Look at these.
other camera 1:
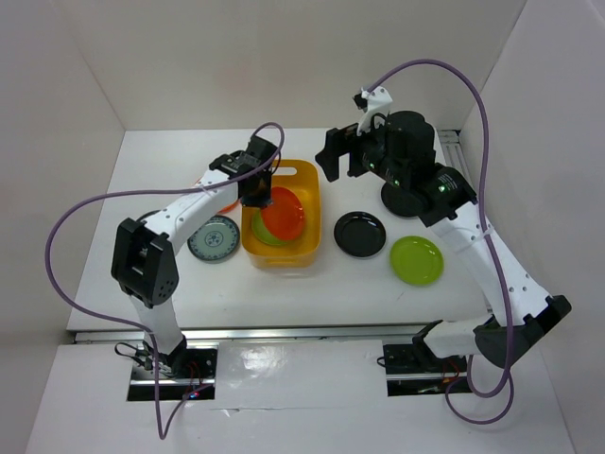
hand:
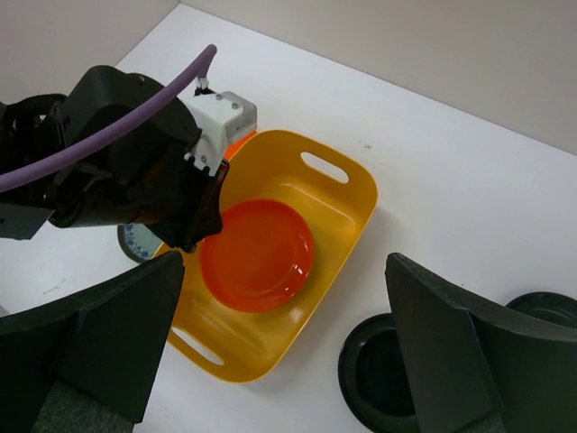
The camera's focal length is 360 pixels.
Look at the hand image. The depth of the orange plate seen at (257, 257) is 0.480m.
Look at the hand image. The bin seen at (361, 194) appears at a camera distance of 0.498m.
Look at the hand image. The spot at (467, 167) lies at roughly 0.571m from the camera.
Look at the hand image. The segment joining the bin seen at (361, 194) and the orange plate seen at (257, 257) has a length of 0.169m.
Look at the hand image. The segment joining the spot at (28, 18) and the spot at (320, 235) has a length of 0.619m.
